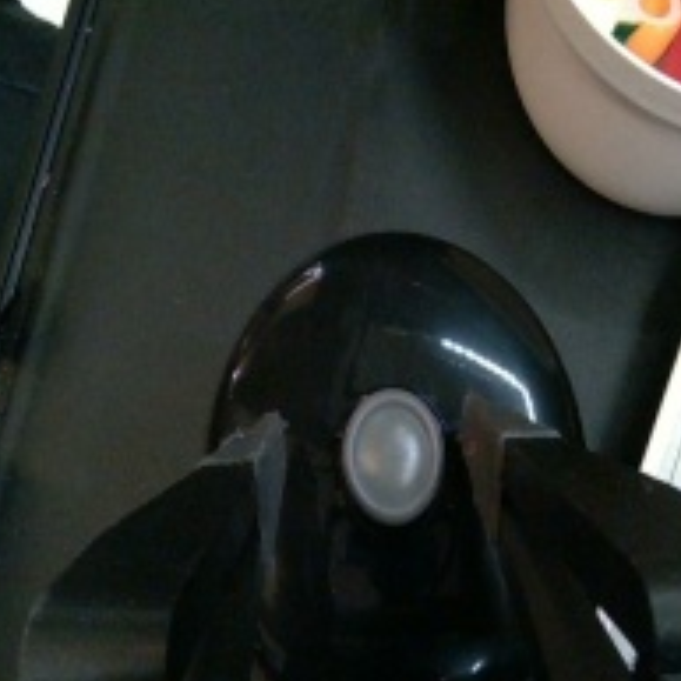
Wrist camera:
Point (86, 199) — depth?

22.7 cm

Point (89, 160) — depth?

23.1 cm

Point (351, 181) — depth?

22.0 cm

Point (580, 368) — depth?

19.6 cm

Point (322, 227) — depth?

21.7 cm

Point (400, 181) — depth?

21.8 cm

